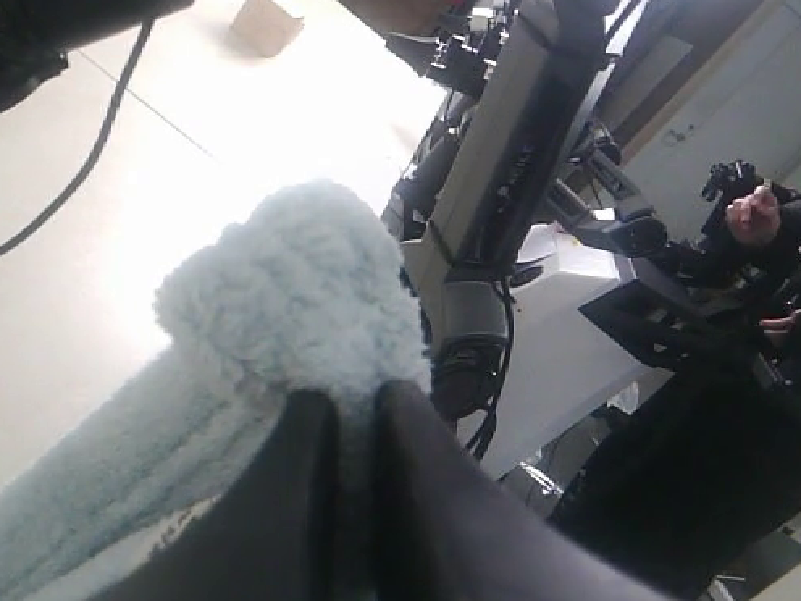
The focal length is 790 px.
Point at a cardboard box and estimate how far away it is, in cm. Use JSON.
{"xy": [264, 18], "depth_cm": 128.0}
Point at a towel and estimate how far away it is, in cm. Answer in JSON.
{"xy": [301, 277], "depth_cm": 12.0}
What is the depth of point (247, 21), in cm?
128.3
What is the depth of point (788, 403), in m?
1.194
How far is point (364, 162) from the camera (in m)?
1.179
